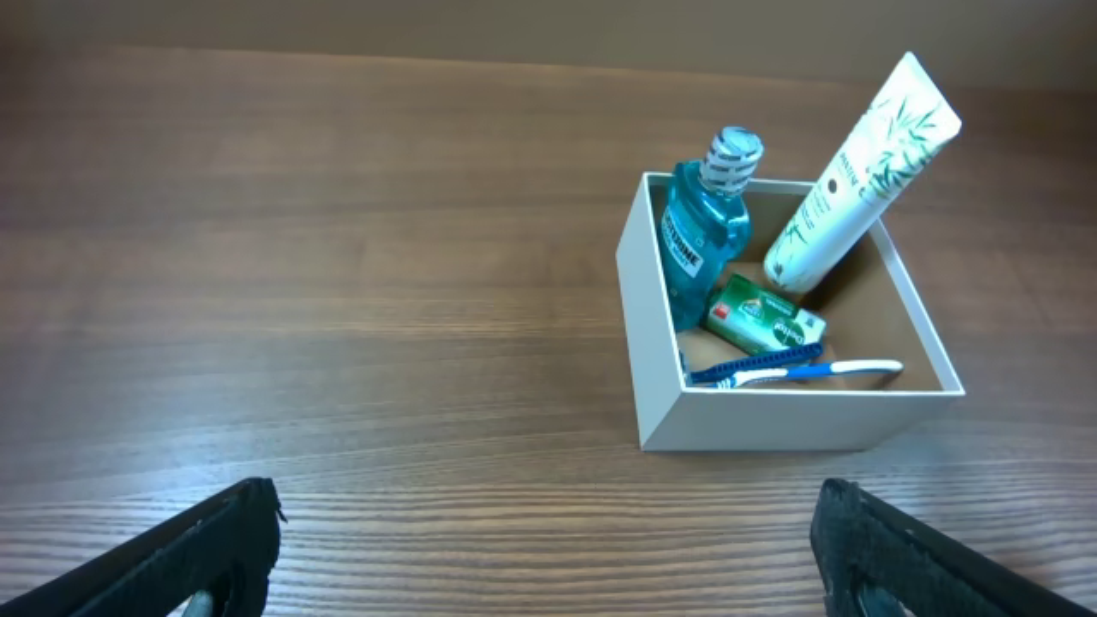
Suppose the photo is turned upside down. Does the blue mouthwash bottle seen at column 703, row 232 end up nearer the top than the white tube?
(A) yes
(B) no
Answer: A
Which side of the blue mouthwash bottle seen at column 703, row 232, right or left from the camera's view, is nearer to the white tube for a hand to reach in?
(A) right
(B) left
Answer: A
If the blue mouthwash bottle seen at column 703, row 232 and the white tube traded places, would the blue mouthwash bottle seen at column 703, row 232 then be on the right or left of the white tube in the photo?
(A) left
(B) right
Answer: B
